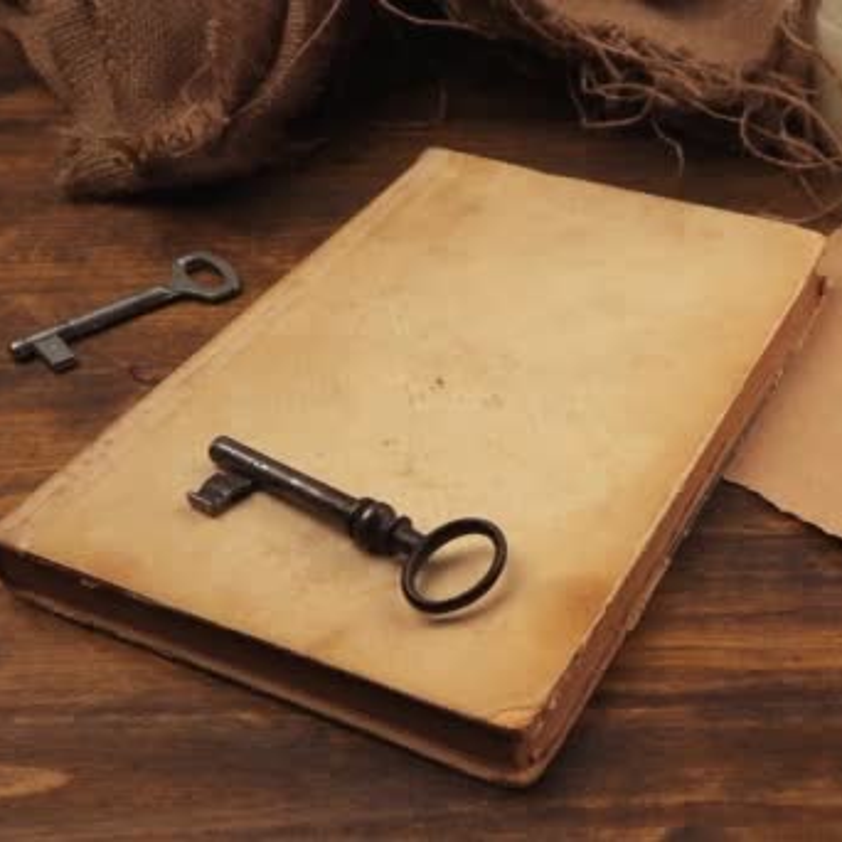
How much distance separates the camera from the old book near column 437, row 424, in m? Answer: 0.514 m
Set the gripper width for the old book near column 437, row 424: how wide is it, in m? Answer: 0.136 m
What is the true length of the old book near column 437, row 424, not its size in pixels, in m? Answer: 0.211 m
